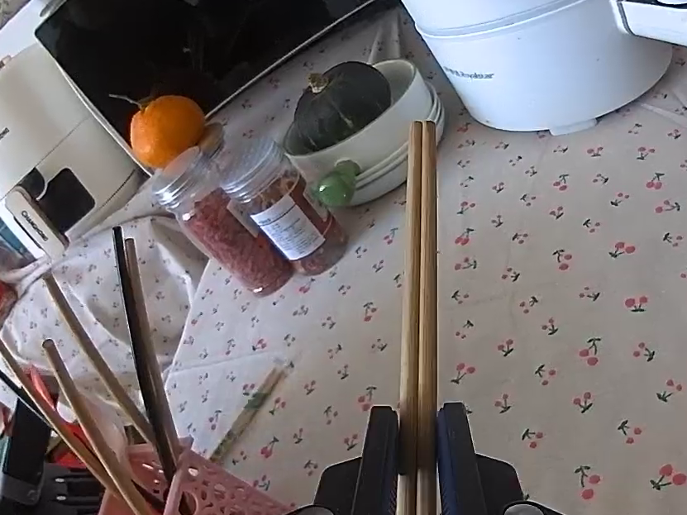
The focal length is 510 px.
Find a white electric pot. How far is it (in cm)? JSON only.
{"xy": [547, 16], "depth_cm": 31.8}
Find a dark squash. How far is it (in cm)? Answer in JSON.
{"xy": [341, 98], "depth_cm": 43.3}
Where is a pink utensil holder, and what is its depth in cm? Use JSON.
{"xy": [212, 509], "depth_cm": 23.8}
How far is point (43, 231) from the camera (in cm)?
53.4
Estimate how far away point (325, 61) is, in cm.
60.4
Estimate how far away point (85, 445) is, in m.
0.237
